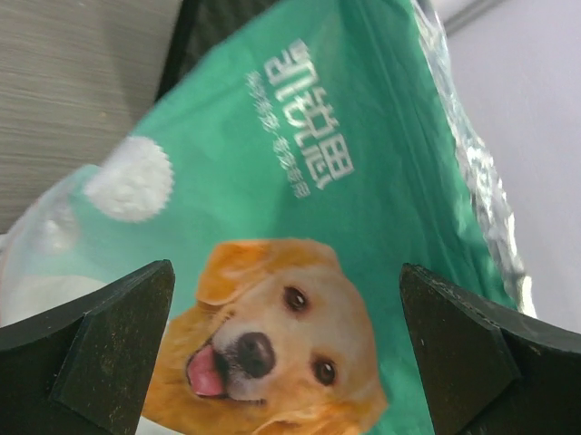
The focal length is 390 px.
### Compute the depth of the point at (401, 30) in camera coordinates.
Around 0.149 metres

### Find the distance between the point at (168, 151) and the point at (306, 375).
Around 0.120 metres

### From where the camera stands, is the point at (106, 386) or the point at (168, 151) closer?
The point at (106, 386)

### How far is the point at (475, 91) located from the point at (106, 386)?
Around 0.915 metres

### Is the point at (475, 91) farther from the camera than the point at (494, 411), or is it the other way around?
The point at (475, 91)

### Depth to the point at (306, 375), please.
Around 0.178 metres

### Determine the distance from the point at (388, 161) to the point at (494, 411).
Around 0.107 metres

### I want to know how far the point at (388, 161) is from the camera.
Around 0.165 metres

